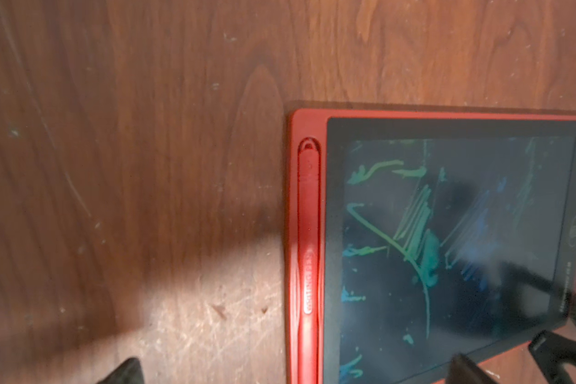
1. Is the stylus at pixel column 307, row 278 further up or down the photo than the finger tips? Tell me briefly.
The stylus at pixel column 307, row 278 is further up in the photo.
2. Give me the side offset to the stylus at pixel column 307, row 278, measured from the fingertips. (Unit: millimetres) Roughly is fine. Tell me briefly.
4 mm right or so.
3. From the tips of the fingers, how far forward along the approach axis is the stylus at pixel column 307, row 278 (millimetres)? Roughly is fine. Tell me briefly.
Still 38 mm.
